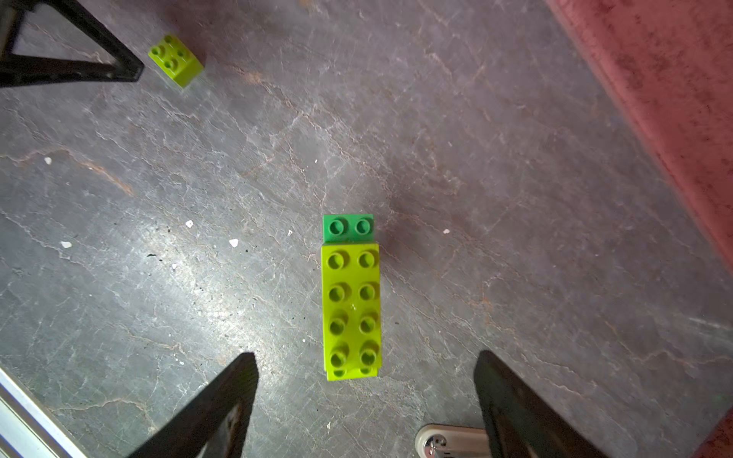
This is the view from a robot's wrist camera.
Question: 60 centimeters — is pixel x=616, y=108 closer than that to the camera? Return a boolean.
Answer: true

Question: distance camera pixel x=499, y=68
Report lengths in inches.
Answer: 12.6 inches

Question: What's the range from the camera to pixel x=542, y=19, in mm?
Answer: 327 millimeters

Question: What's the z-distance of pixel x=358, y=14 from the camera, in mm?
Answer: 297 millimeters

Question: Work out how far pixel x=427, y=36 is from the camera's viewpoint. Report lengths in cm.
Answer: 30.8 centimeters

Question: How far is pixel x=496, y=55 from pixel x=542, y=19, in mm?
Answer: 79 millimeters

